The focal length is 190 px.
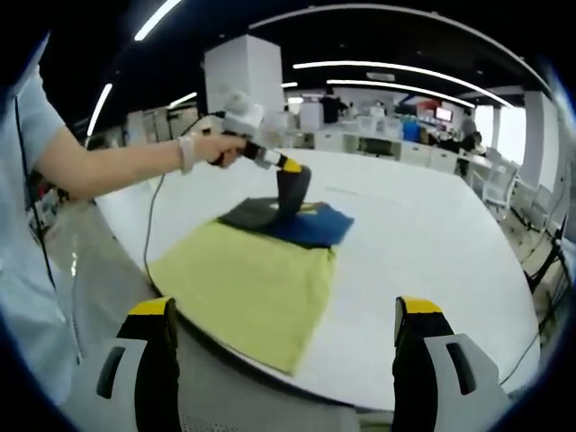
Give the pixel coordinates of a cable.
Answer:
(149, 221)

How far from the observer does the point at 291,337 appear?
0.731 ft

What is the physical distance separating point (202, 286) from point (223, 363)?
0.489 feet

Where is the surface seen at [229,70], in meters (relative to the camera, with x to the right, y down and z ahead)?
(-0.918, -2.422, 2.385)

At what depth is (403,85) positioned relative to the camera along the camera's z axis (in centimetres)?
433.0

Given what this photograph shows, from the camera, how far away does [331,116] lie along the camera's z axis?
12.070ft

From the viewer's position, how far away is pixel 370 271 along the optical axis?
1.044ft

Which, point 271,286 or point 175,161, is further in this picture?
point 271,286

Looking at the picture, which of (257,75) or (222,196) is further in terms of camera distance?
(257,75)

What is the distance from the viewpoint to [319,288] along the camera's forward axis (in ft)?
0.966

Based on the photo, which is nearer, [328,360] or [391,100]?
[328,360]

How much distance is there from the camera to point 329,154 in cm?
112.6

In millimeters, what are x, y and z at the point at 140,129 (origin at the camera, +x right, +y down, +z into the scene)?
(-4518, -2755, 4271)

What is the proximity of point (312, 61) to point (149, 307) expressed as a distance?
575.3 cm

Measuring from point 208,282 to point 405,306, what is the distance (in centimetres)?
32.1

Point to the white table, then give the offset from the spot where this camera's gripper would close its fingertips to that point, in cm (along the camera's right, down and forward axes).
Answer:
(423, 243), offset (31.7, 0.8, 23.3)

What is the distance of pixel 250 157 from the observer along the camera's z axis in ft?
1.088

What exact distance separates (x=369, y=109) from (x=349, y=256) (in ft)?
22.291

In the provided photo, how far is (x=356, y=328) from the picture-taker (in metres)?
0.225

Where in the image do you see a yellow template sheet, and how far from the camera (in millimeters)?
(252, 283), 314 millimeters
